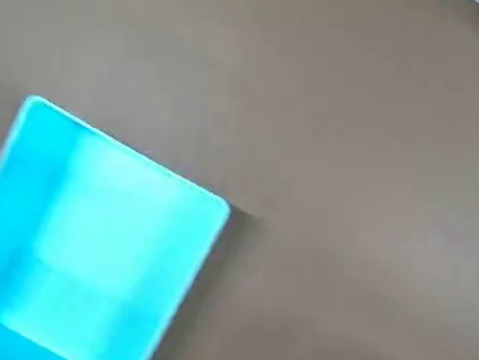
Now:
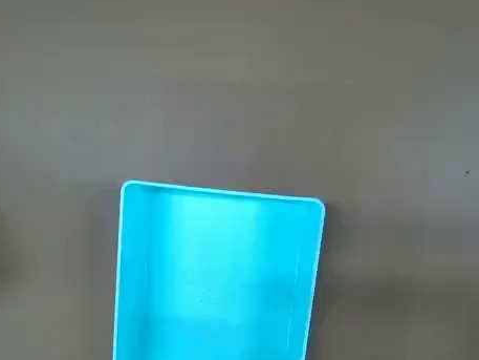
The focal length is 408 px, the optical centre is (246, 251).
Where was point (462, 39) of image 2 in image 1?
[445, 110]
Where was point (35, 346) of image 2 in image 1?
out of view
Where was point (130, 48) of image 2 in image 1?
out of view
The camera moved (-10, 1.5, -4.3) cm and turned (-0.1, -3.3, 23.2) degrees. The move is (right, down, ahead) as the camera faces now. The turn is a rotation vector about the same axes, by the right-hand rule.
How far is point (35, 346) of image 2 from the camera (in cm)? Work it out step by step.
In image 1: out of view, so can't triangulate
Depth by eye: about 61.3 cm
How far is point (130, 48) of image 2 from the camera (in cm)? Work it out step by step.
In image 1: out of view, so can't triangulate
Depth by eye: about 54.4 cm
